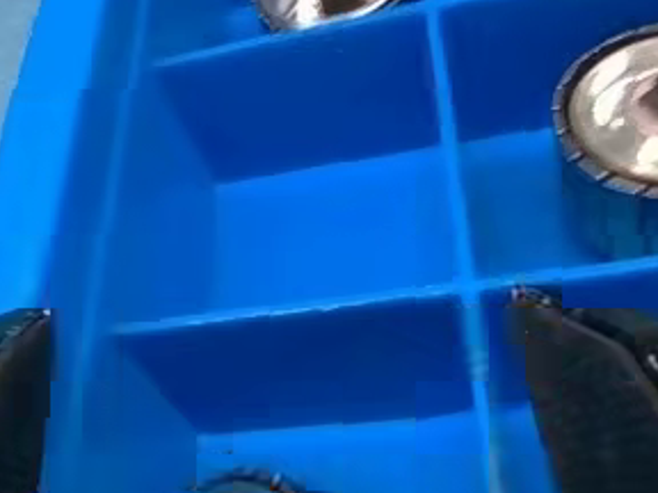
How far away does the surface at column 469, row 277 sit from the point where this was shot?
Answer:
13.0 centimetres
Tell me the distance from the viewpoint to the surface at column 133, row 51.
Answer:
16.2 centimetres
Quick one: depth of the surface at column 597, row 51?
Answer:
15.5 centimetres
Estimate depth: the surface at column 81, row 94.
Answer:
14.1 centimetres
